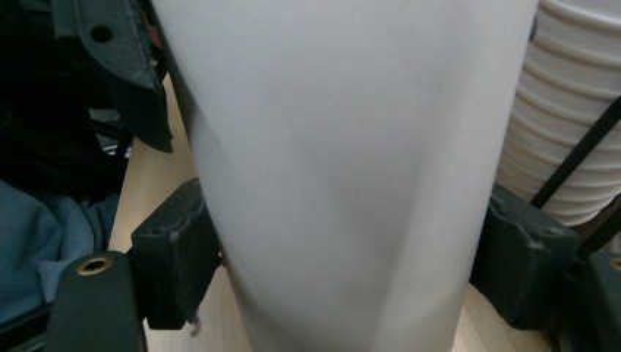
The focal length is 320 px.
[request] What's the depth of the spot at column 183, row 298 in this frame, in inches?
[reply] approximately 2.7 in
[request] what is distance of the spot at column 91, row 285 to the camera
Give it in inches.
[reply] approximately 2.2 in
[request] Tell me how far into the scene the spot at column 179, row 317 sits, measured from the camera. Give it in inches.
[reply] approximately 2.7 in
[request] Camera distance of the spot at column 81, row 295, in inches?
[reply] approximately 2.1 in
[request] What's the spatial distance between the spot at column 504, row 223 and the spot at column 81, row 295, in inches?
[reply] approximately 3.3 in
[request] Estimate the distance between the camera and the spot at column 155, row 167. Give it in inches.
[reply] approximately 11.9 in
